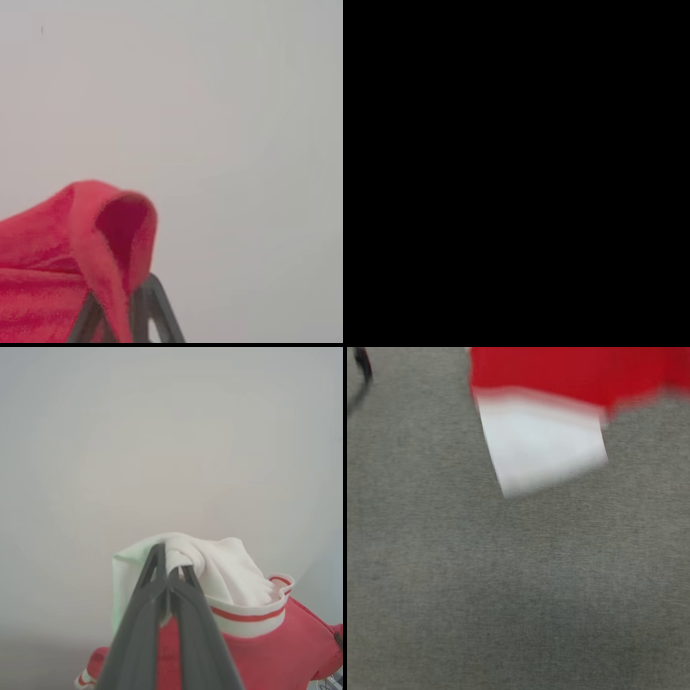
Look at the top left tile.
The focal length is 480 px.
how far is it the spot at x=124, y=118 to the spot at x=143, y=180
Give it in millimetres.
39

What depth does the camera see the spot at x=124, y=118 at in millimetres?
291

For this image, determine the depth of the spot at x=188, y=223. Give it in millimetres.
302

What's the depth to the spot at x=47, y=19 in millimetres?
287

